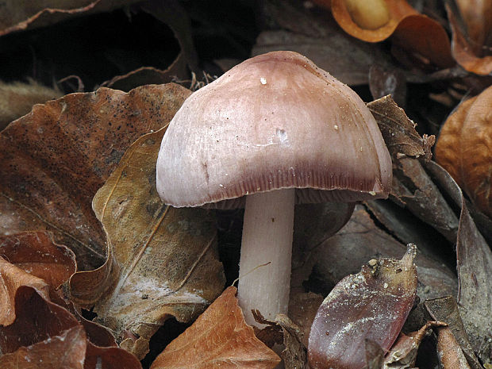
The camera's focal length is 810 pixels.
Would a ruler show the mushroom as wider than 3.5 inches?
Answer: nope
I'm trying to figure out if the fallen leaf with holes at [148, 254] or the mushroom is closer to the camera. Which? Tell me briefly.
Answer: It looks like the mushroom is nearer.
